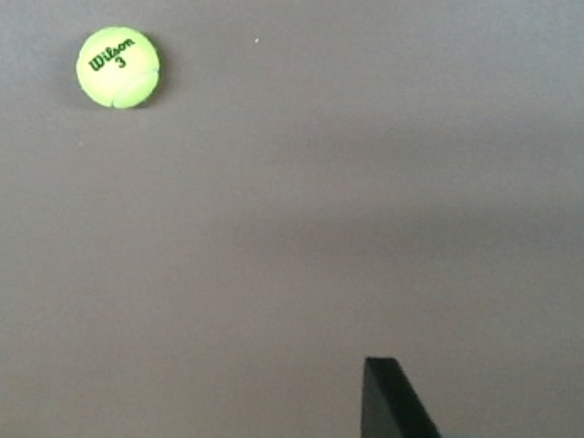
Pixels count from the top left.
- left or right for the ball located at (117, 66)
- Left
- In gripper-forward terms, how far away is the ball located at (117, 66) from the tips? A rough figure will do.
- 38cm
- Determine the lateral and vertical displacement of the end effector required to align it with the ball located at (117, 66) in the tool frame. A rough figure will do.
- Left: 7cm and up: 9cm
